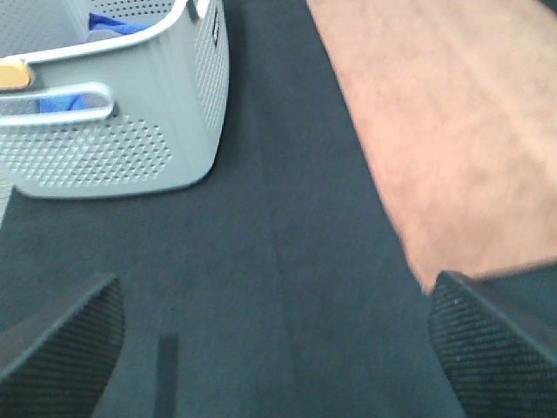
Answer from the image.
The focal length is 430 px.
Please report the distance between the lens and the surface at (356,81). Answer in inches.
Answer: Measured from the camera, the surface at (356,81) is 22.3in away.
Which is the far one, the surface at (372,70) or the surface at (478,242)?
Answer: Of the surface at (372,70) and the surface at (478,242), the one with the larger depth is the surface at (372,70).
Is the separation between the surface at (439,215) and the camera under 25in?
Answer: Yes
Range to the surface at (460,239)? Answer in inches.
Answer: The depth of the surface at (460,239) is 16.1in.
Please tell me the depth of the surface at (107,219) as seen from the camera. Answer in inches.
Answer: From the viewpoint of this photo, the surface at (107,219) is 17.7in away.
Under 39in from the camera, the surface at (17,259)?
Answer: Yes
